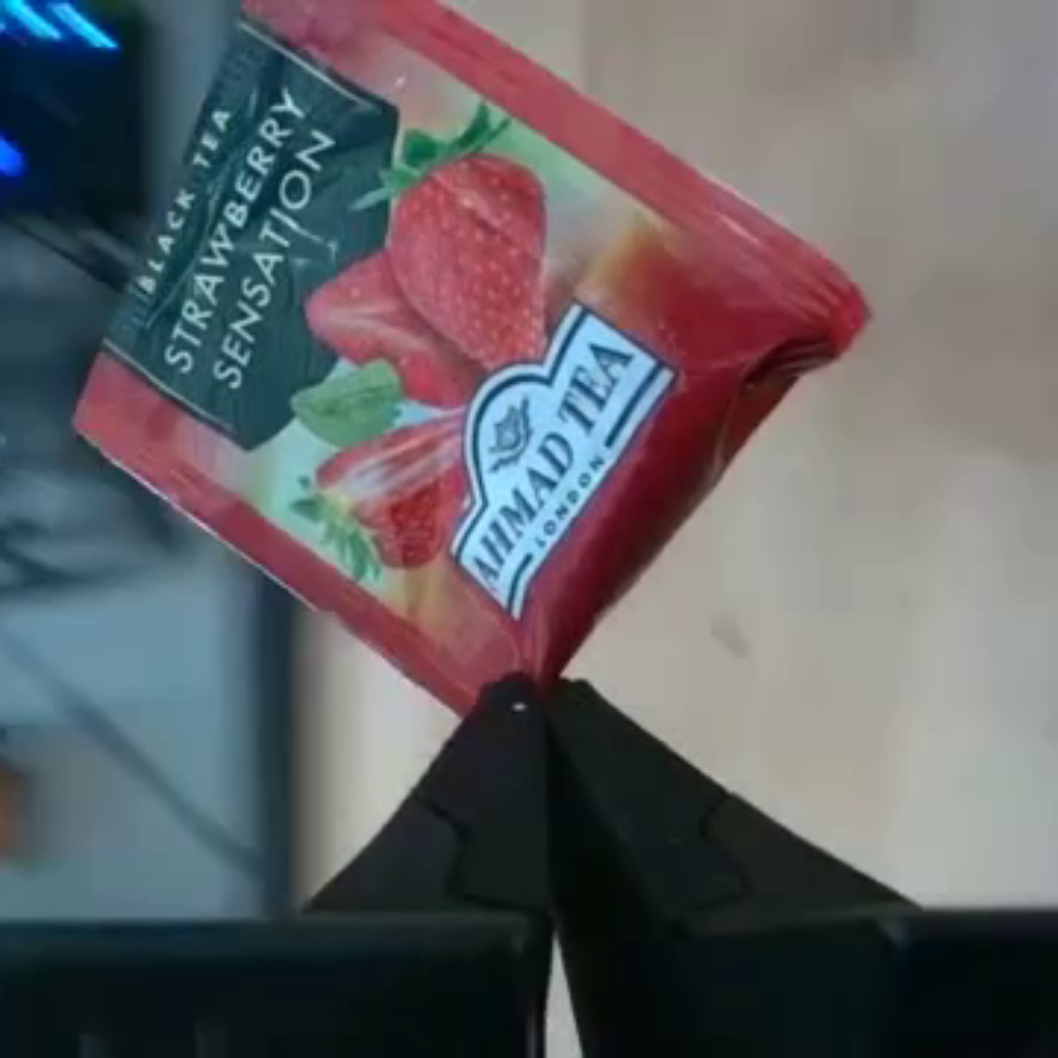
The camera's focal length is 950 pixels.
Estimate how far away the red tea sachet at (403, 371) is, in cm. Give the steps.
Physical size ≈ 6.4 cm
Opposite edges: (261, 568), (597, 104)
Size in pixels = sqrt((597 - 261)^2 + (568 - 104)^2) = 573 px
Depth = focal length * physical size / size in pixels = 950 * 6.4 / 573 = 10.6 cm
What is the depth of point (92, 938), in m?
0.035
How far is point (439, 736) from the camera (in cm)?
28.6
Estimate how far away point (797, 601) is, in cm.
19.2
